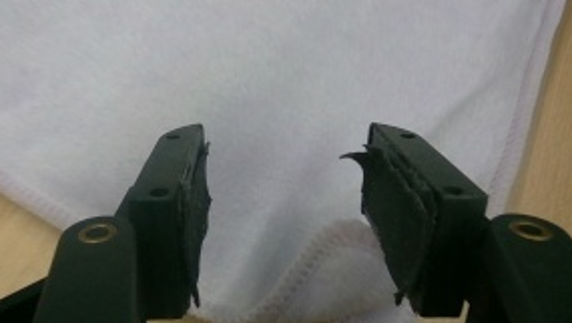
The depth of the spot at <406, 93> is 17.1 centimetres.
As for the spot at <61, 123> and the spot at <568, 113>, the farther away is the spot at <568, 113>.
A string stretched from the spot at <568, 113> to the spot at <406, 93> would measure 6.3 centimetres.
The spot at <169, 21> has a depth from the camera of 17.7 centimetres.
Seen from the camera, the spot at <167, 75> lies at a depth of 16.4 centimetres.
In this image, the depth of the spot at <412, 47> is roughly 18.2 centimetres.
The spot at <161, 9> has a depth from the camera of 17.9 centimetres.
